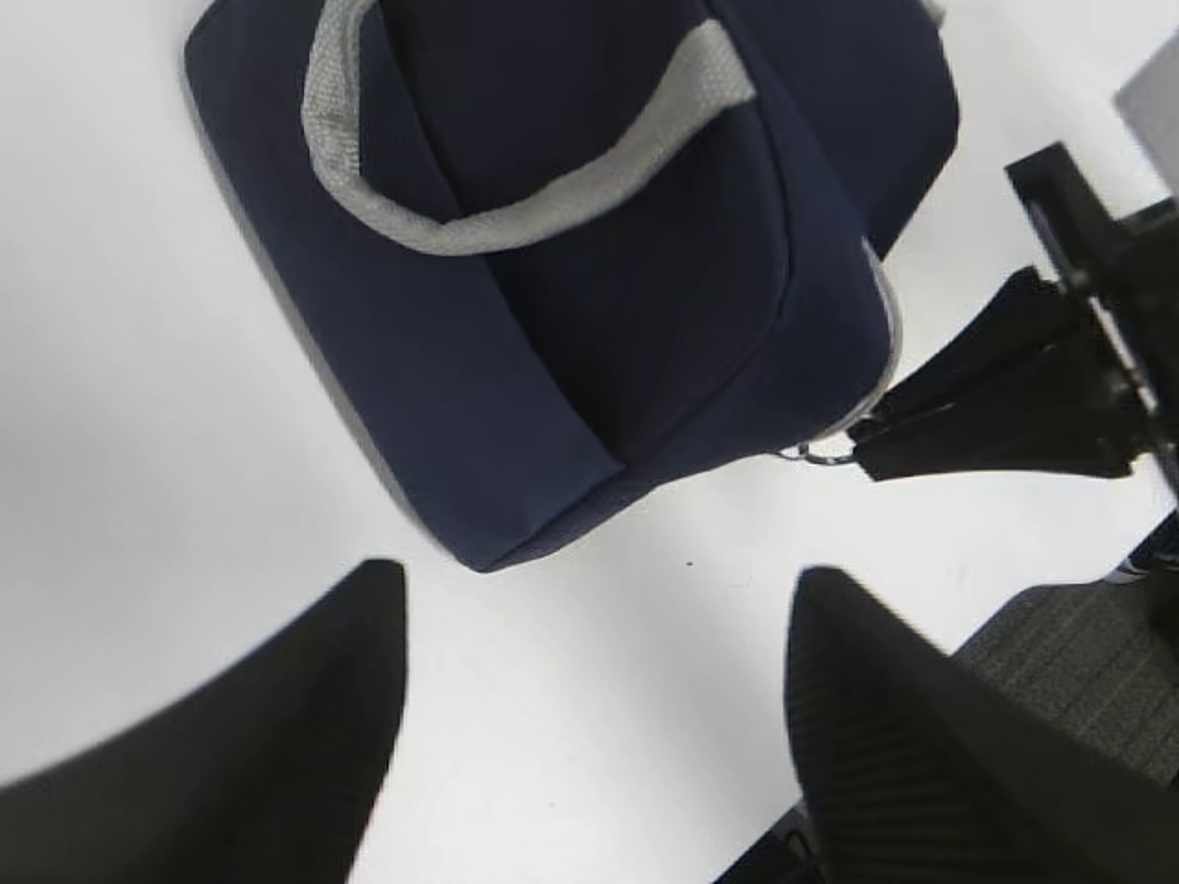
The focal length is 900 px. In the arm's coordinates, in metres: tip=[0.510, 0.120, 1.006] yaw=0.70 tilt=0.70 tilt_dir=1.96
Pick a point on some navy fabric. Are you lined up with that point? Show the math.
Navy fabric: pixel (697, 330)
Spot straight below the gripper: (440, 671)
Offset right in the image ≈ 0.044 m
Offset up in the image ≈ 0.080 m
Image right, in the arm's axes = (cos(yaw), sin(yaw)) = (cos(0.70), sin(0.70)) = (0.765, 0.644)
Image up, in the arm's axes = (-sin(yaw), cos(yaw)) = (-0.644, 0.765)
Move = offset right × image right + offset up × image up = 0.044 × (0.765, 0.644) + 0.080 × (-0.644, 0.765) = (-0.018, 0.090) m
Goal = tip + move = (0.510, 0.120) + (-0.018, 0.090) = (0.492, 0.210) m
Distance to move = √((-0.018)² + 0.090²) = 0.092 m
Lined up (within 0.02 m)? 0.092 ≥ 0.02, so no
